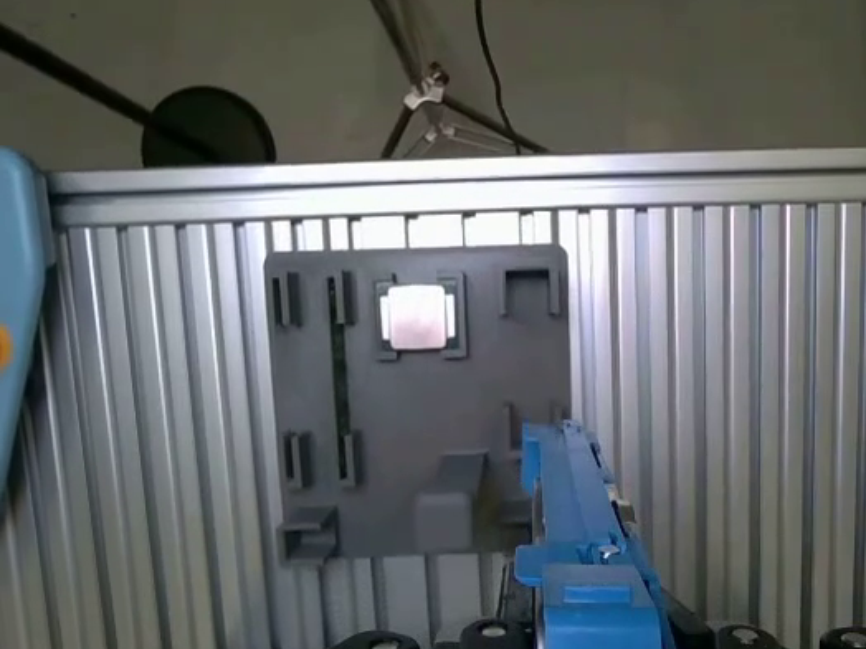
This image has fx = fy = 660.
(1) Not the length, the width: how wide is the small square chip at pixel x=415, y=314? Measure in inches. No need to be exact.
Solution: 2 in.
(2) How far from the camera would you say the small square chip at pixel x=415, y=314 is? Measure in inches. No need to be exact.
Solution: 17 in.
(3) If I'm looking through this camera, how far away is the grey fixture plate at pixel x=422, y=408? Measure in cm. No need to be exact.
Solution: 46 cm.
